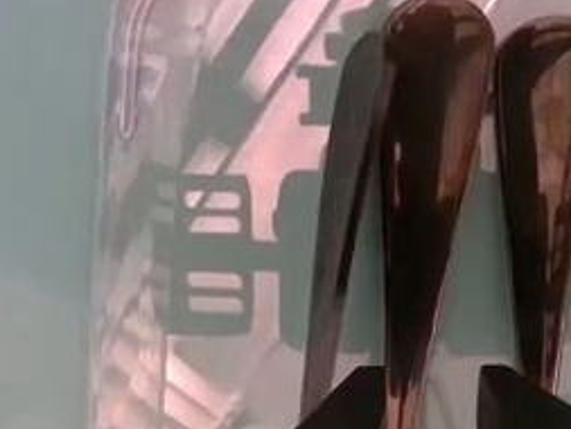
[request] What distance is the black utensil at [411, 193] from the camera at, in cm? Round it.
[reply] ~13 cm
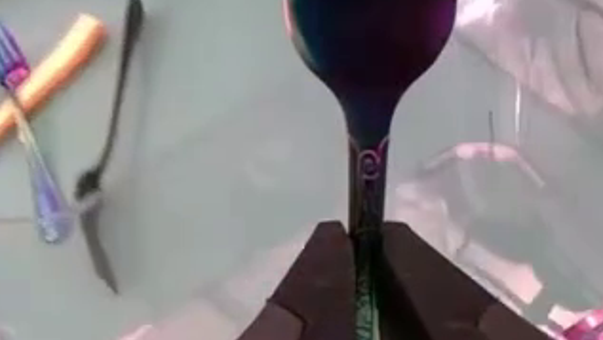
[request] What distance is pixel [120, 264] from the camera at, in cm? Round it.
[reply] ~32 cm
